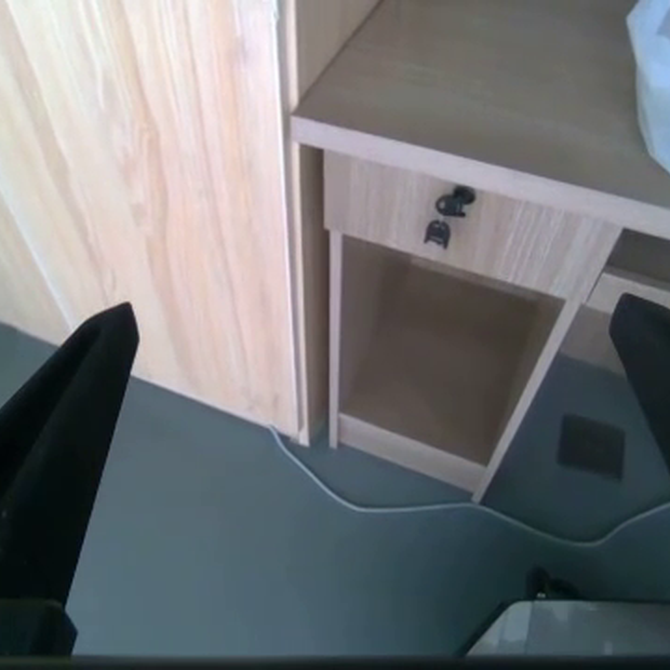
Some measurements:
**If this image were split down the middle into two tiles, which tile would hold the locked drawer near (x=523, y=242), left or right?**
right

**For a grab at the centre of this view, which way would the grab be too far relative to the locked drawer near (x=523, y=242), left or right?**
left

